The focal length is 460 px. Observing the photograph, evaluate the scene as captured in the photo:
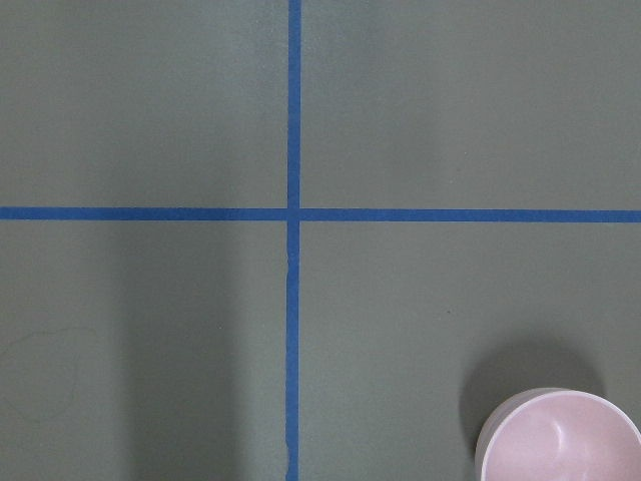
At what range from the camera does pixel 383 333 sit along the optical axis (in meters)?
0.382

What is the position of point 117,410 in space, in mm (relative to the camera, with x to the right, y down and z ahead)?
(-163, 138, 370)

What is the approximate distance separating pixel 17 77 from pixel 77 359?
0.232 m

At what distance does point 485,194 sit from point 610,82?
0.483ft

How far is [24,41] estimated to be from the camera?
37.1cm

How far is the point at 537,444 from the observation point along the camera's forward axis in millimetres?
380

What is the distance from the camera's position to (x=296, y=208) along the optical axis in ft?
1.246

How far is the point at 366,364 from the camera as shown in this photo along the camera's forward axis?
1.248 feet

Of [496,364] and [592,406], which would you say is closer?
[592,406]

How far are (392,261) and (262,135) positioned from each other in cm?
14.9

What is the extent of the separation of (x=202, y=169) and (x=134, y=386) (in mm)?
183

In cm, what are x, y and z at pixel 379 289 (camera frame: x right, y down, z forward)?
(4.8, 4.2, 38.2)

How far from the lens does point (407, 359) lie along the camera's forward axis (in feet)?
1.255

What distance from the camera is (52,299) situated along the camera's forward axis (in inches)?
14.55

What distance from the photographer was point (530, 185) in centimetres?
39.0

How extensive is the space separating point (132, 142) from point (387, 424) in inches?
12.21

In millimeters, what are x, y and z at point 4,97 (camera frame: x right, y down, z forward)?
(-255, -114, 370)

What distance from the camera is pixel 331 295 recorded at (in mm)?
380

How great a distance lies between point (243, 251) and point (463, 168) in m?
0.195
